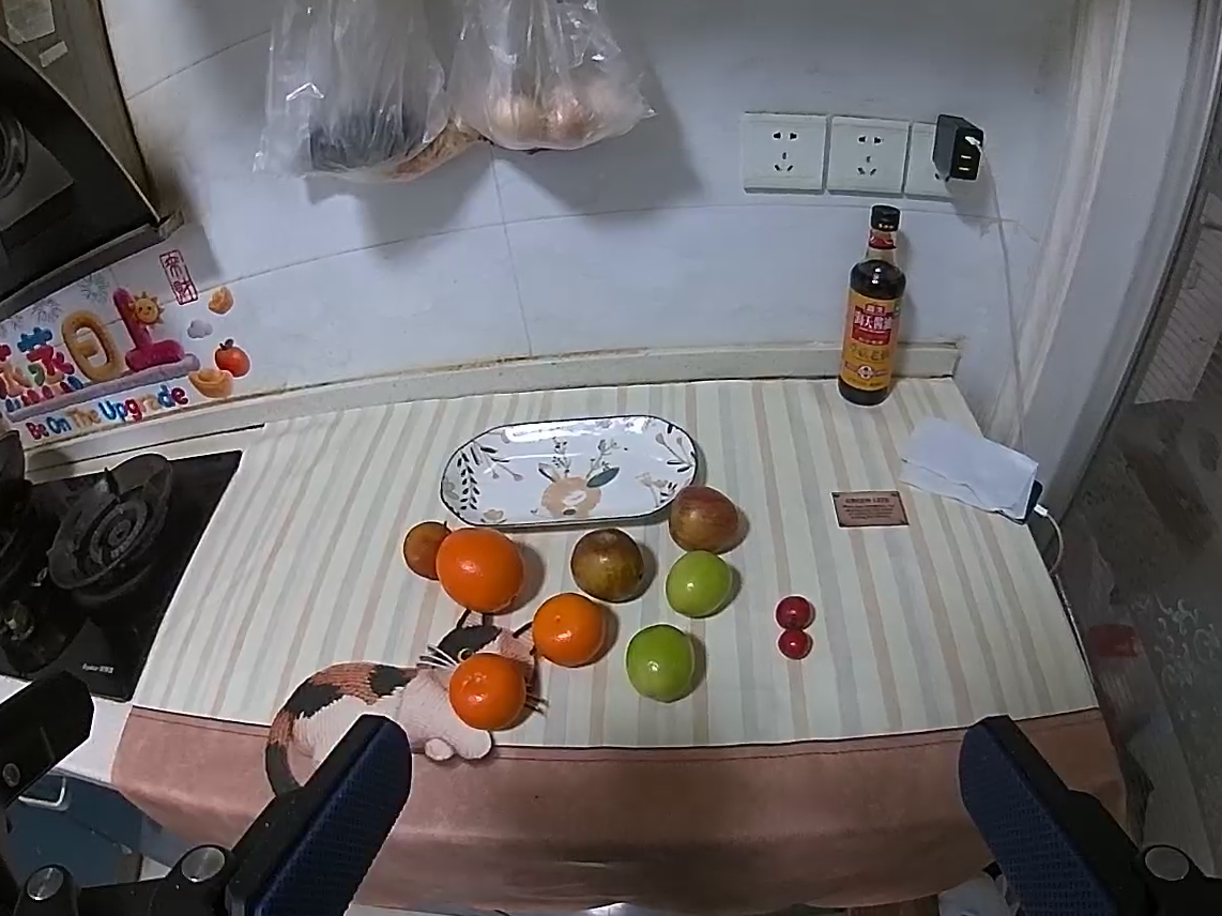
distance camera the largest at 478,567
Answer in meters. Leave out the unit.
0.557

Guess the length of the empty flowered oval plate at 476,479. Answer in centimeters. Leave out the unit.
28.4

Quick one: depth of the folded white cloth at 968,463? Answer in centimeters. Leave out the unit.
67.1

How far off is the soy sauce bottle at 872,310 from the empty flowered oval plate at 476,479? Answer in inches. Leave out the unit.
18.5

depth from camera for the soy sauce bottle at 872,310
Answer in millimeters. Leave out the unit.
672

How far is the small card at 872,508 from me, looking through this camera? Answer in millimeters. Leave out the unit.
661

